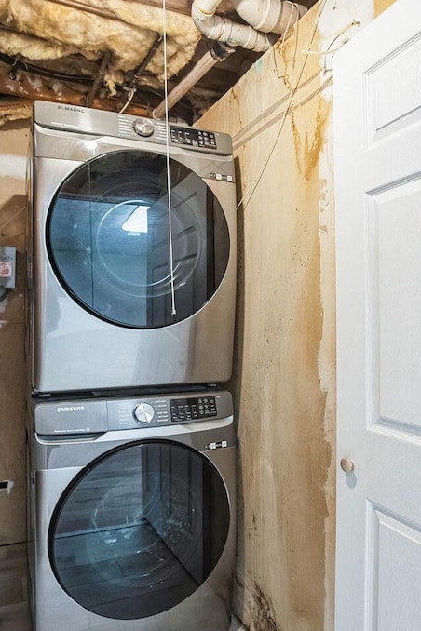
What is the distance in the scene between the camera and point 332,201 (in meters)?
1.23

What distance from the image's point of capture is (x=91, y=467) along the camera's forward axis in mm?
1285

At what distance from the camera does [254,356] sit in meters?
1.59

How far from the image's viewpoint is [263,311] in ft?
5.05

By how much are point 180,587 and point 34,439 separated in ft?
2.49

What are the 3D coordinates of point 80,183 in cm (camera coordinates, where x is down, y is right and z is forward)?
(-44, -43, 131)

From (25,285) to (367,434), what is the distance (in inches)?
70.9

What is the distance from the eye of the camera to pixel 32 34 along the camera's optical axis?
5.22ft

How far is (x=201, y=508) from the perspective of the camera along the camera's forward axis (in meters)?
1.50

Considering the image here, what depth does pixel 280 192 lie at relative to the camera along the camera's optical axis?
4.72 feet

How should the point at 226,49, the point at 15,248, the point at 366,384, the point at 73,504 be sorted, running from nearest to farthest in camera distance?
the point at 366,384 < the point at 73,504 < the point at 226,49 < the point at 15,248

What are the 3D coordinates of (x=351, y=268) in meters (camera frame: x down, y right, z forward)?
(-0.12, 0.36, 1.10)

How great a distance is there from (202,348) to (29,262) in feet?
2.42

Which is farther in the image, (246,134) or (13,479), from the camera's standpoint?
(13,479)

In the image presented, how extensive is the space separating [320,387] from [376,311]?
33cm

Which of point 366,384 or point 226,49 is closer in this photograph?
point 366,384

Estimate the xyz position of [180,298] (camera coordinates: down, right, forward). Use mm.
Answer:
(-63, -114, 1470)

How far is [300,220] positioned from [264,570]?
1261 mm

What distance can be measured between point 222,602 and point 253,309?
3.60 feet

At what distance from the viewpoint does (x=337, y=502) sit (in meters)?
1.15

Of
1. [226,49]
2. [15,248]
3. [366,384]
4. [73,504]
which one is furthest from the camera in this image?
[15,248]

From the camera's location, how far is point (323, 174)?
1253 mm
